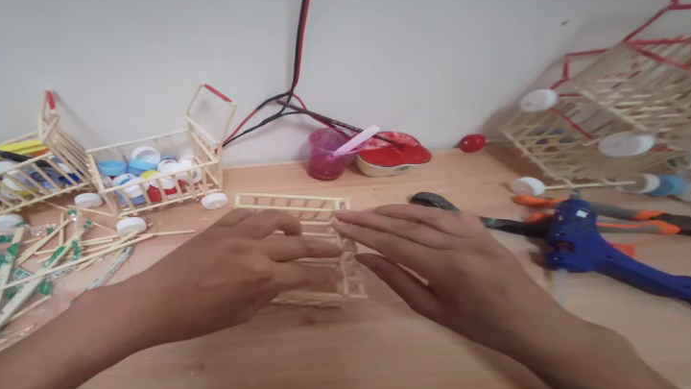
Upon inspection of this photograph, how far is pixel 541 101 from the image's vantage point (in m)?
0.465

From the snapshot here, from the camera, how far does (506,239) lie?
0.423 metres

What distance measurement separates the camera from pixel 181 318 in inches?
5.42

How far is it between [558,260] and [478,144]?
231 millimetres

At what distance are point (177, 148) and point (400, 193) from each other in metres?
0.299

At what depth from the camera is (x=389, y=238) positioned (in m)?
0.243

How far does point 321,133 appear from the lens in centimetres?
42.4

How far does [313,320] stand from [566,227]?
282 millimetres

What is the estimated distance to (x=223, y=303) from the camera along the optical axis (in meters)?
0.148

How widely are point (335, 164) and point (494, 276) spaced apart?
25.1 centimetres

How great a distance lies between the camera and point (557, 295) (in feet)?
1.210

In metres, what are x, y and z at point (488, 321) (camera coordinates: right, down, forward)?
(0.079, 0.102, 0.224)

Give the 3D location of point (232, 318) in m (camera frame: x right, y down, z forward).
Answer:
(-0.061, 0.095, 0.160)

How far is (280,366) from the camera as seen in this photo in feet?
0.776

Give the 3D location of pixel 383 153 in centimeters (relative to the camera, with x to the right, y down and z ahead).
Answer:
(4.7, -7.6, 49.3)

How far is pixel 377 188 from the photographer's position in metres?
0.455
